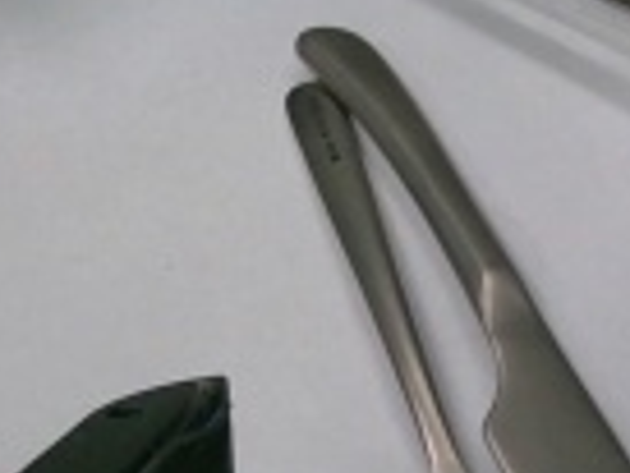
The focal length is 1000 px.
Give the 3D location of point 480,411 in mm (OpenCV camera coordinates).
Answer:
(29, 31, 173)

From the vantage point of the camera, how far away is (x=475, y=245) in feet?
0.647

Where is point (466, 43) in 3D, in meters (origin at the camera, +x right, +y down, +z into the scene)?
(0.040, -0.049, 0.261)

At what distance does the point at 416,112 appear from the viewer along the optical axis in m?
0.237

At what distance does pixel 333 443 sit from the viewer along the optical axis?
0.178 metres

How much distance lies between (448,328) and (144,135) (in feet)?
0.355

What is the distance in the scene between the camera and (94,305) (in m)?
0.223

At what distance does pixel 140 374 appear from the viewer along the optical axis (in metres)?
0.204

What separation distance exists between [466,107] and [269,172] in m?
0.049

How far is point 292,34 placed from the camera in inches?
11.21

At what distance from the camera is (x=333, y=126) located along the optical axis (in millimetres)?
242

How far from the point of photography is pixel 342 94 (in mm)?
249

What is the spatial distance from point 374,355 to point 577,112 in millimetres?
81

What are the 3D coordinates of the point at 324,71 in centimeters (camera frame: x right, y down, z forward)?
(0.4, -4.0, 25.7)

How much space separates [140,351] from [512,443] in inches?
3.23

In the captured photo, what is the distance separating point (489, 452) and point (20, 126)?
0.551ft

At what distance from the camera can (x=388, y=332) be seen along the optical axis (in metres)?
0.191
